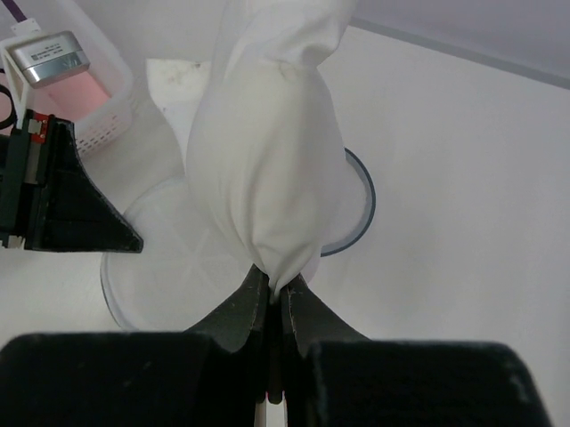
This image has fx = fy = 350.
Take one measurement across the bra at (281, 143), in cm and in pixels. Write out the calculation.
True size ≈ 5.9 cm
Edges: (190, 137), (343, 148)
Size in the image = √((343 − 190)² + (148 − 137)²) = 153 px
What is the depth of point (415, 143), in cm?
51.9
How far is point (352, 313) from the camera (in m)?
0.45
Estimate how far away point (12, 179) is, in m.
0.23
